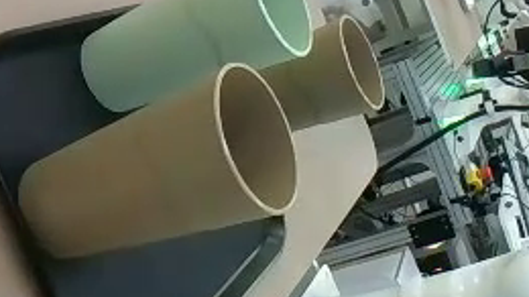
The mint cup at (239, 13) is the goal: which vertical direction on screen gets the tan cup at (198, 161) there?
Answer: up
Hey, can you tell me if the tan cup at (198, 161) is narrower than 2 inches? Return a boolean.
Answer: false
